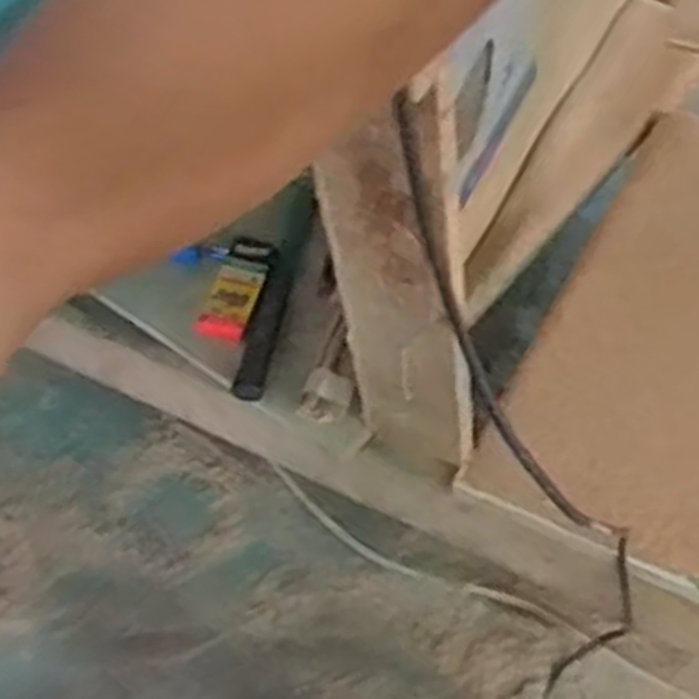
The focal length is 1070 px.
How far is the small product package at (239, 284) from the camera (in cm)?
96.6
